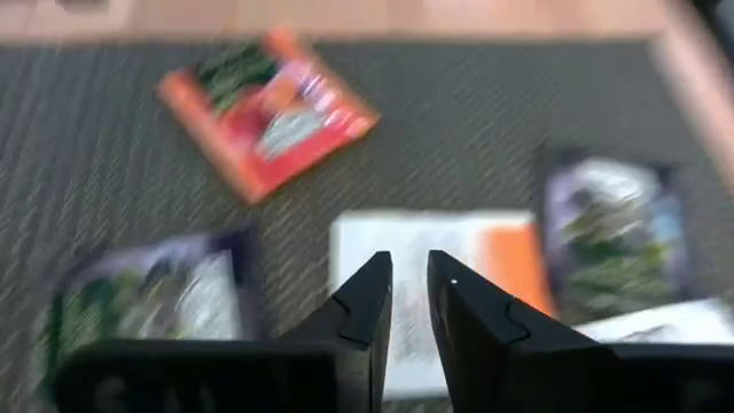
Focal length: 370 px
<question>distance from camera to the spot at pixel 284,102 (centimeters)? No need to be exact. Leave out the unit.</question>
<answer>17</answer>
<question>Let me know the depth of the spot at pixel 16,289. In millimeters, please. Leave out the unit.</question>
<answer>131</answer>
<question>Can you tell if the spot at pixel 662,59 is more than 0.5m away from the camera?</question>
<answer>No</answer>
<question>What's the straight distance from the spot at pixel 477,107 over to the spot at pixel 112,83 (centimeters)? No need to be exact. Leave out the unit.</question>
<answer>18</answer>
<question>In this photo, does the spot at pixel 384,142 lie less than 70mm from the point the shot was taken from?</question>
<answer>No</answer>
